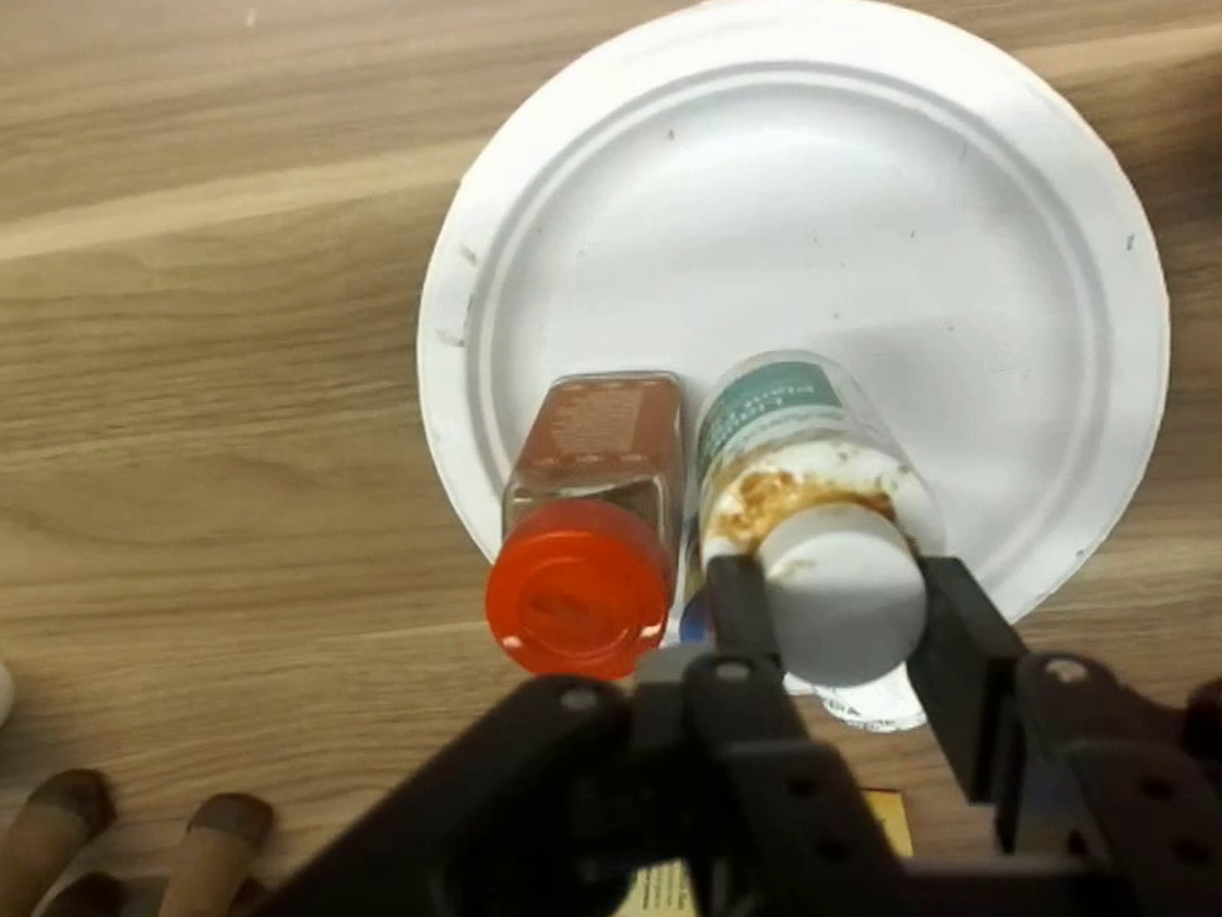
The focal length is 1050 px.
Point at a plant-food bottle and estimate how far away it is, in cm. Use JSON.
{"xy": [781, 434], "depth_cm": 18.5}
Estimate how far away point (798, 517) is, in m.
0.168
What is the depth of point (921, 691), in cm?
16.7
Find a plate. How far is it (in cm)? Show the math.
Pixel: (787, 205)
Opposite edges: (432, 252), (1169, 332)
Size in pixels = √((1169 - 432)² + (332 - 252)²) = 741 px
Actual size ≈ 20.8 cm
Distance from the camera = focal length · actual size / size in pixels = 1050 · 20.8 / 741 = 29.5 cm
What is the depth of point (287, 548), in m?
0.373
